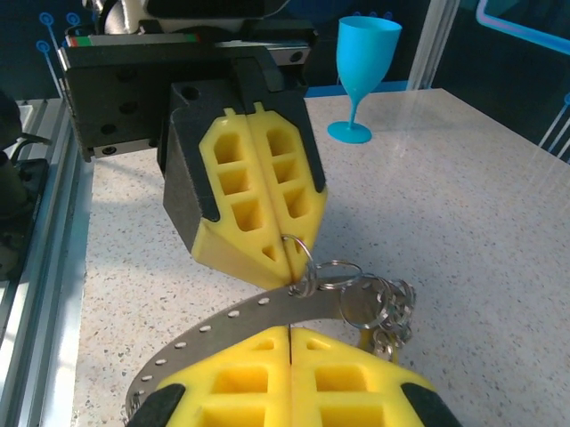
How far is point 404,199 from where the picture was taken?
45.3 centimetres

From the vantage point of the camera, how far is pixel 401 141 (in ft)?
1.89

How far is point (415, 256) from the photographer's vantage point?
1.238 feet

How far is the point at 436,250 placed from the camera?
387 millimetres

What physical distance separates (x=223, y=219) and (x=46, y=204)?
0.39 meters

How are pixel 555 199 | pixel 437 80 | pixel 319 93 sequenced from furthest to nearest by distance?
pixel 437 80 → pixel 319 93 → pixel 555 199

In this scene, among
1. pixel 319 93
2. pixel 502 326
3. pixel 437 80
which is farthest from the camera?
pixel 437 80

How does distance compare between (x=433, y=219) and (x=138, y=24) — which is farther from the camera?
(x=433, y=219)

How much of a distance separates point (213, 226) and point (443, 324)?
28.0 cm

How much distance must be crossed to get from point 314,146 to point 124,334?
0.24 meters

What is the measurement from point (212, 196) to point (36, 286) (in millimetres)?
306

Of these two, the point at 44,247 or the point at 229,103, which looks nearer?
the point at 229,103

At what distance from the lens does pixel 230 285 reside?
1.088ft

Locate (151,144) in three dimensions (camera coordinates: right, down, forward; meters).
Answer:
(-0.058, -0.031, 0.151)

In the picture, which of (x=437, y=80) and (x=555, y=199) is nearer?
(x=555, y=199)

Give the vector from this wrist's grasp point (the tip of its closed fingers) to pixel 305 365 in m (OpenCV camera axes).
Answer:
(0.002, -0.005, -0.023)

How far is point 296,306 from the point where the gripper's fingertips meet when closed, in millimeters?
31

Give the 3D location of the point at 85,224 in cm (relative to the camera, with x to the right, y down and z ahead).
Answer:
(-22.8, 0.9, 39.2)

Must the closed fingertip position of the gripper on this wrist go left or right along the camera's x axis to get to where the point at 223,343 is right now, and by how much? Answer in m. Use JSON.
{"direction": "left", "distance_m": 0.023}

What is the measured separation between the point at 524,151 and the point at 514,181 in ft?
0.38

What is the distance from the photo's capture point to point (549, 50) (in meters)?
0.56

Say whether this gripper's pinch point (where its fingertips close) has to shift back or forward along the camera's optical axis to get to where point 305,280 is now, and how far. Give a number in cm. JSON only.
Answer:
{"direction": "forward", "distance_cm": 3.2}

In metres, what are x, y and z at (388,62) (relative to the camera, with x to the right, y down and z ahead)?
(0.145, -0.219, 0.491)

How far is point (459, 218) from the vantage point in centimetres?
43.2

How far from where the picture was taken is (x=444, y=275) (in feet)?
1.18

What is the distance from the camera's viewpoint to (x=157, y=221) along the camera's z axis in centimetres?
39.1

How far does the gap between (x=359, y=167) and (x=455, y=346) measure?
0.28 meters
